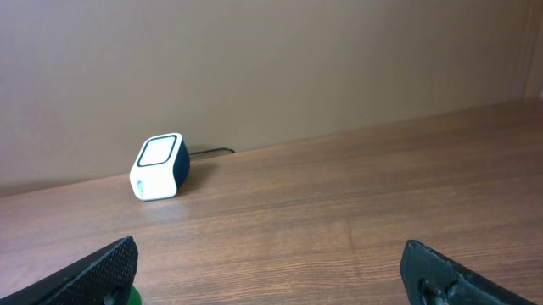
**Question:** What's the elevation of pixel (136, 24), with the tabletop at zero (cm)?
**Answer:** about 31.0 cm

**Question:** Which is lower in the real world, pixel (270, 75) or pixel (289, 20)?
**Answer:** pixel (270, 75)

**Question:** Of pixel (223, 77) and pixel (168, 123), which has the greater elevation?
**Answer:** pixel (223, 77)

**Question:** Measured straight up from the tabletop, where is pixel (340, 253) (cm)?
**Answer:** about 0.0 cm

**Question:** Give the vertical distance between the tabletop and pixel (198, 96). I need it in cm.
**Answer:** about 14.8 cm

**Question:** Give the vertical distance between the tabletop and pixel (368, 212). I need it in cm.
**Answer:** about 0.0 cm

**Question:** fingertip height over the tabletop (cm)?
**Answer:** about 18.7 cm

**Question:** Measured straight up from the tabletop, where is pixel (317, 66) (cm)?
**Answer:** about 15.8 cm

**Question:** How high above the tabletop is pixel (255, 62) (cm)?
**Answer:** about 19.1 cm

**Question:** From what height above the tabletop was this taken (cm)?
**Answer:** about 25.7 cm

